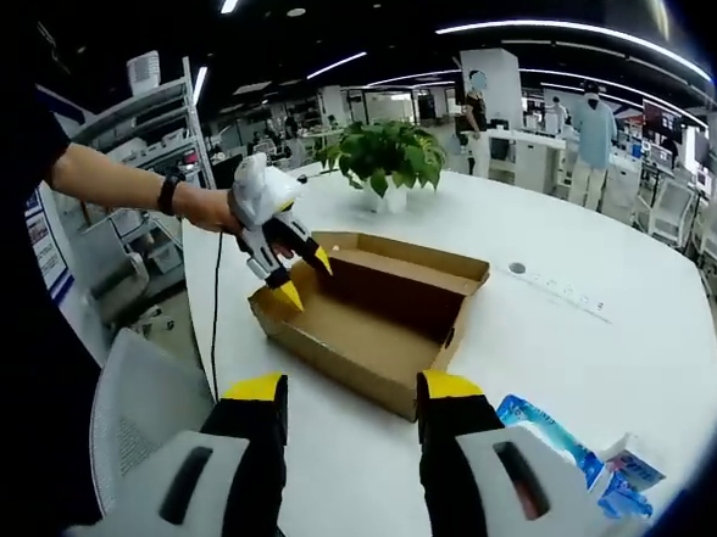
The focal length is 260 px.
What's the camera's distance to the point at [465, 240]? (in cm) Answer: 59.4 cm
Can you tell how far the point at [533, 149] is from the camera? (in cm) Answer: 219.6 cm
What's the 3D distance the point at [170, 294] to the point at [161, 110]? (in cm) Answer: 228.3 cm
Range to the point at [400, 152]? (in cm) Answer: 64.6 cm
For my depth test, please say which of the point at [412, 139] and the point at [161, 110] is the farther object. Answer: the point at [161, 110]
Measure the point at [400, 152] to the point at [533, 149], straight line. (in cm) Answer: 265.8 cm
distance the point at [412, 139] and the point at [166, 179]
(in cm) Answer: 61.4 cm
